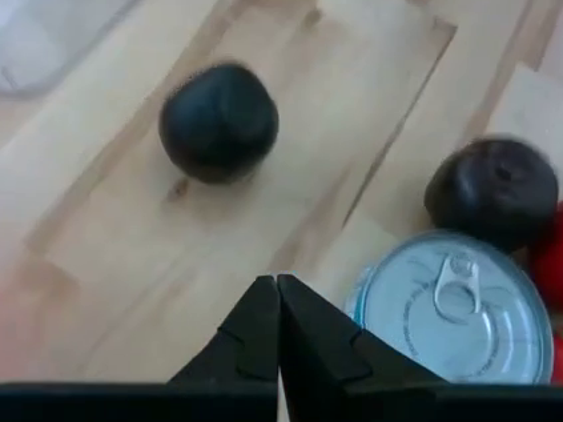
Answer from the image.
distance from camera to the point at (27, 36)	24 cm.
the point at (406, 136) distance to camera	26 cm.
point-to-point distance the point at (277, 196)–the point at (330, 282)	5 cm.
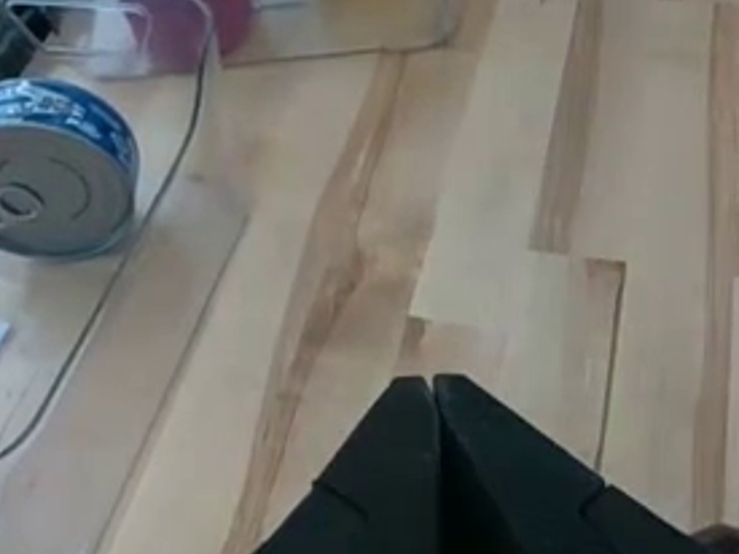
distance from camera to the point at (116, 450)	36 cm.
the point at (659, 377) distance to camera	35 cm.
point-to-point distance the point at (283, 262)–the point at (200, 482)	11 cm.
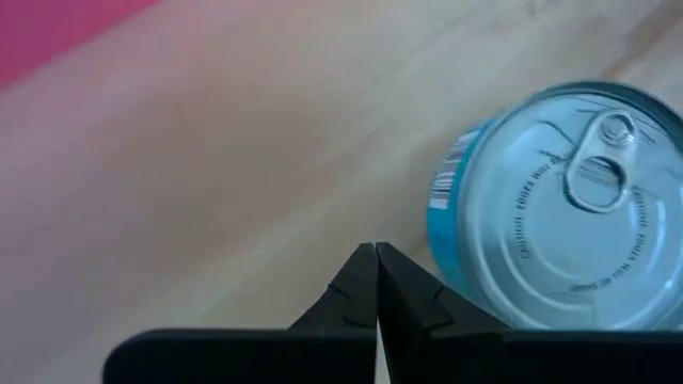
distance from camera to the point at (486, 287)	10 cm.
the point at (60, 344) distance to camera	12 cm.
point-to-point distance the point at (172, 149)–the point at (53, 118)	4 cm.
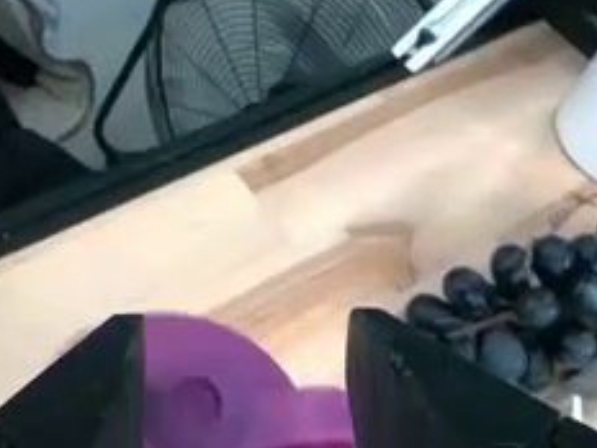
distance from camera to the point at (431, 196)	42 cm.
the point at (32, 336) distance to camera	32 cm.
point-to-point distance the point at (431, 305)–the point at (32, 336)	16 cm.
